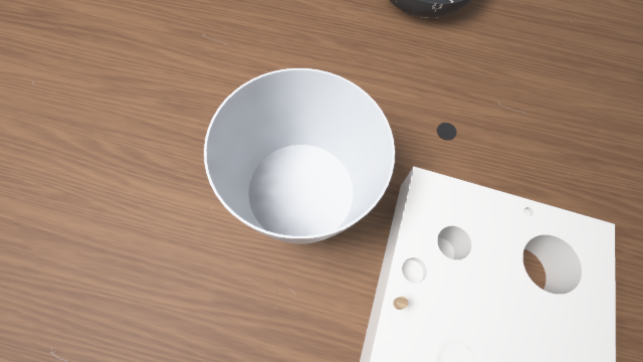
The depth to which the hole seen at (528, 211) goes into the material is 0.6 centimeters.
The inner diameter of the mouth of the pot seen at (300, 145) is 15.3 centimeters.
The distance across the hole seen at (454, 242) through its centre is 3.2 centimeters.
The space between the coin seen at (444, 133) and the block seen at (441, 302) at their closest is 7.4 centimeters.
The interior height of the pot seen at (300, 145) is 10.6 centimeters.
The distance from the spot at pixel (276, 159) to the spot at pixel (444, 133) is 20.3 centimeters.
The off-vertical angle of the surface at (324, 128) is 12 deg.
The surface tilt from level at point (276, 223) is 0 deg.
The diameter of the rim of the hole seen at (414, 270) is 2.3 centimeters.
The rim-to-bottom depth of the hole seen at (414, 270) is 1.2 centimeters.
